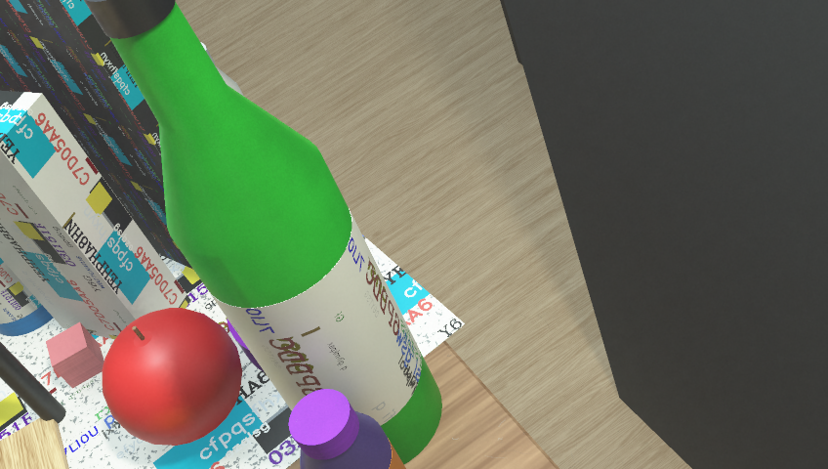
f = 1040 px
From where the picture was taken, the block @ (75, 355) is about 0.668 metres away.
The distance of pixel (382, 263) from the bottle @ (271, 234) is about 0.241 metres.
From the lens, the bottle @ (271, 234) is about 0.437 metres away.
